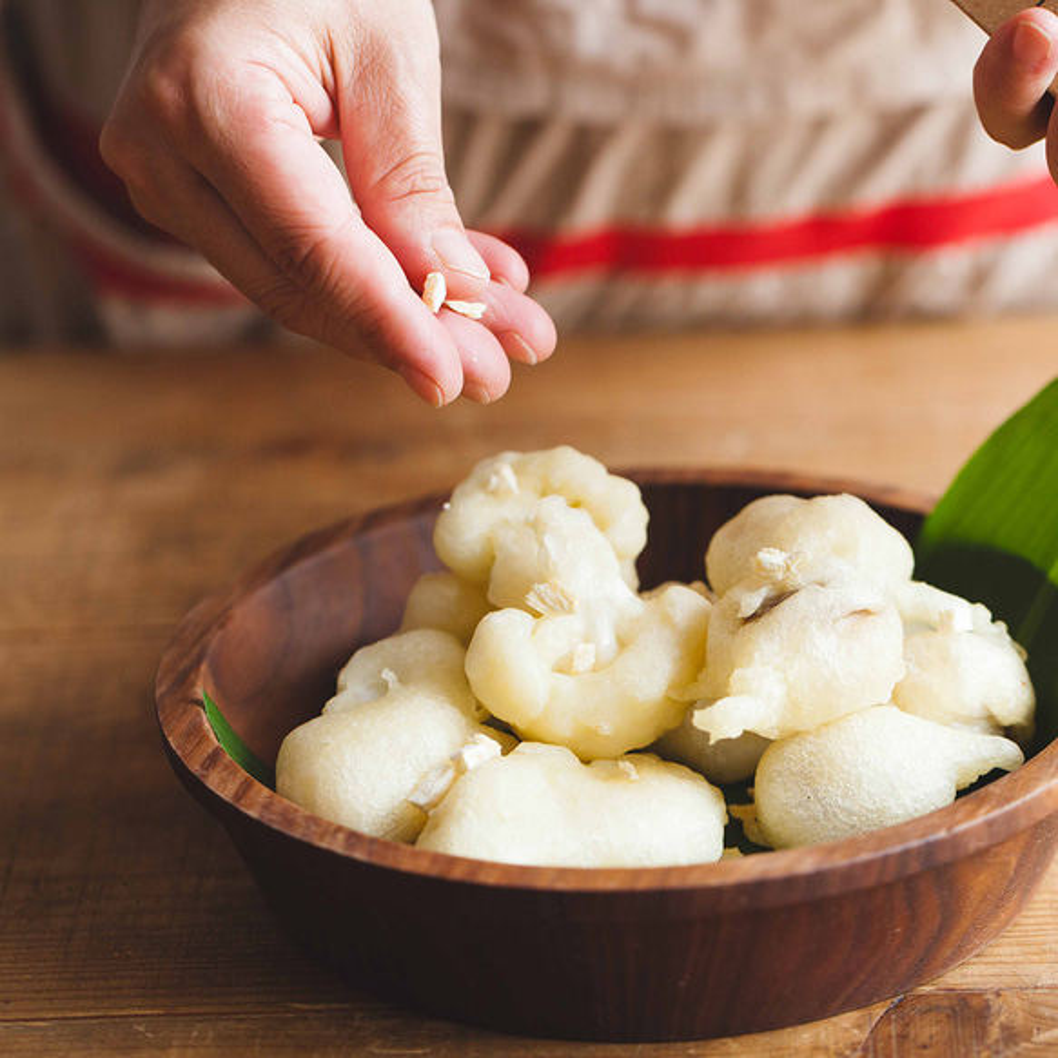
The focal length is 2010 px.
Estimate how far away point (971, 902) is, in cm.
40.7
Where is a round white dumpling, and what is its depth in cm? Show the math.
Location: (577, 812)
Opposite edges: (436, 812), (723, 815)
Size in pixels = sqrt((723 - 436)^2 + (815 - 812)^2) = 287 px
Actual size: about 5.8 cm
Distance from the camera = focal length * actual size / size in pixels = 2010 * 5.8 / 287 = 40.6 cm
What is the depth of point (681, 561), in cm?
53.1
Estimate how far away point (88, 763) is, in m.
0.53
